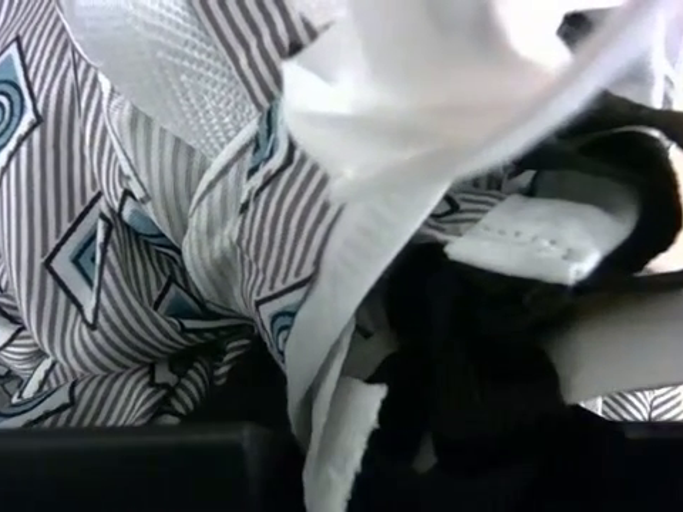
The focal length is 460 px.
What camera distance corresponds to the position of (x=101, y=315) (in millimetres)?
103

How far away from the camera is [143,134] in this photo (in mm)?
97

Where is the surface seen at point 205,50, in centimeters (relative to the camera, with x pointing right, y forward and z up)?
(-2.8, 9.3, 4.2)

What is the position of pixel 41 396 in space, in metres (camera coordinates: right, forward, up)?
(-0.071, 0.107, -0.033)

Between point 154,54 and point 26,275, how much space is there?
0.195 feet

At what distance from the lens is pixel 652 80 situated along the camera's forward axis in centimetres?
10.1

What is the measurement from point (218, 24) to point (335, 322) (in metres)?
0.06

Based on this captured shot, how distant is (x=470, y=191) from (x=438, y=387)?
0.04m

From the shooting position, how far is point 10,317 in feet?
0.40

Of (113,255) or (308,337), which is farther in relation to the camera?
(113,255)

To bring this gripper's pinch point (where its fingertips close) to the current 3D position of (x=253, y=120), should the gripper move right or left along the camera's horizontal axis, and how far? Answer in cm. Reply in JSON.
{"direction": "left", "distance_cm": 2.4}

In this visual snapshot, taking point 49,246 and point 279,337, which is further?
point 49,246

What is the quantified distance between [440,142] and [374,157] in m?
0.01

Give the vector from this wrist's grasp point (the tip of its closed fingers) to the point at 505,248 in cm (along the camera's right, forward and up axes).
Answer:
(2.4, -2.2, 2.0)

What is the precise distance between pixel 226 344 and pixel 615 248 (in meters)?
0.08

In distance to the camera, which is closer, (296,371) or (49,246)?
(296,371)

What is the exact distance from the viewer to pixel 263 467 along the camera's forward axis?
42mm

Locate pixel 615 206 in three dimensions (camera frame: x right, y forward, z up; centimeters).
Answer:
(5.4, 9.4, 1.0)

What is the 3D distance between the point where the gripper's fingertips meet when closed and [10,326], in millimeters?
97

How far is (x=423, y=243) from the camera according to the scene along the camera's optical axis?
0.288 feet

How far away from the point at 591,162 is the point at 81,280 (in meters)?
0.11

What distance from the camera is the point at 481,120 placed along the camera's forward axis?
87mm

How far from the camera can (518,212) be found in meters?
0.09

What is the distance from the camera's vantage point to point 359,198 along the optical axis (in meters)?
0.08
